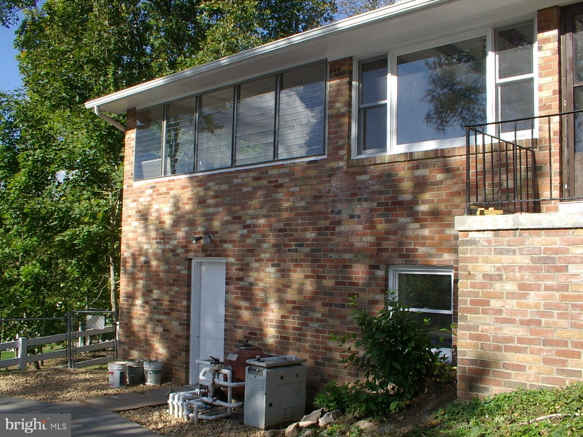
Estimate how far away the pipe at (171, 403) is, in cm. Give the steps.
Edges: (172, 392), (170, 415)
Actual size ≈ 29.5 cm
Size in the image = √((172 - 170)² + (415 - 392)²) = 23 px
Focal length ≈ 620 px
Depth = focal length × actual size / size in the image = 620 × 29.5 / 23 = 795.2 cm
